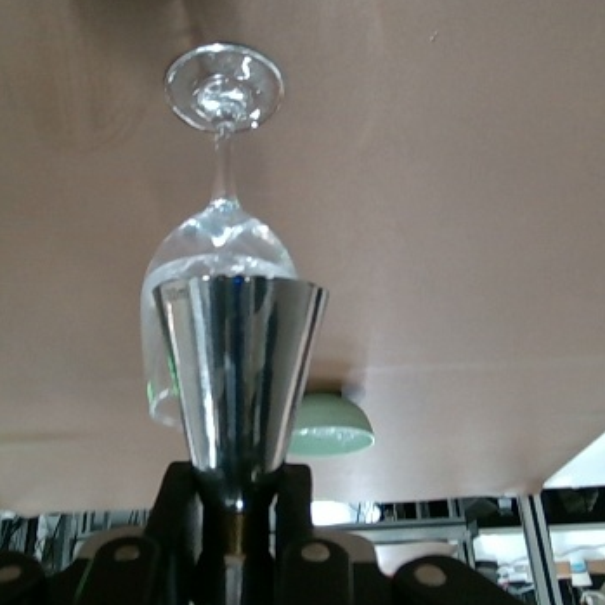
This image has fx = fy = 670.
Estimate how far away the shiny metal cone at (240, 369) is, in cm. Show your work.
True size ≈ 5.0 cm
Opposite edges: (240, 276), (240, 508)
Size in the image = 508 − 276 = 232 px
Depth = focal length × true size / size in the image = 670 × 5.0 / 232 = 14.4 cm
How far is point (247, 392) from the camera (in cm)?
14.6
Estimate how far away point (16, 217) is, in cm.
50.0
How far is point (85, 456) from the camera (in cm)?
108.5
